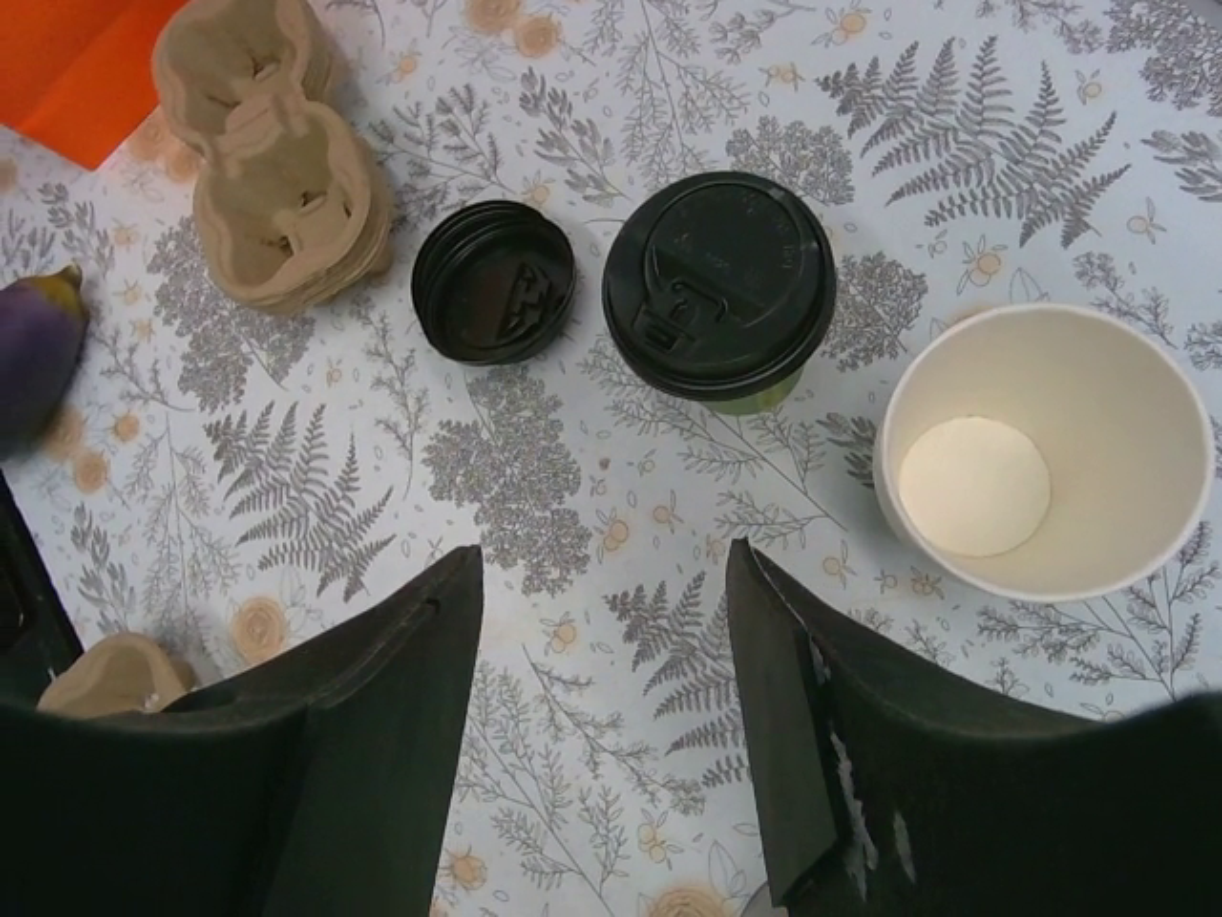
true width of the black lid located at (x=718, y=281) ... 3 in
